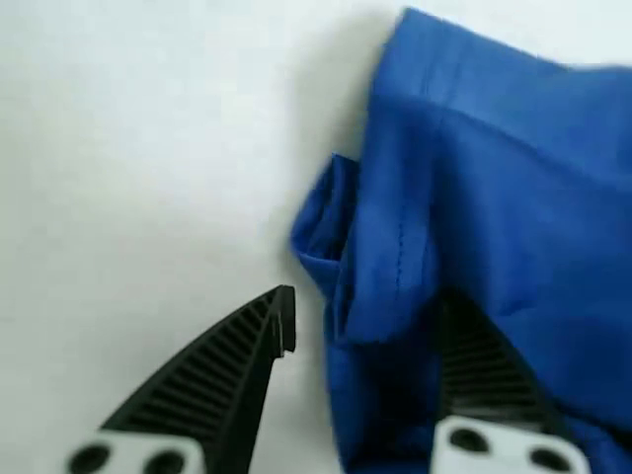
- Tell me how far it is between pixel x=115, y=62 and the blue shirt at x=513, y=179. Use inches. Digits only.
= 4.9
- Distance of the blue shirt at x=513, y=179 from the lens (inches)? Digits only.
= 4.8
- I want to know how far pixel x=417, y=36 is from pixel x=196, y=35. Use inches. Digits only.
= 2.6
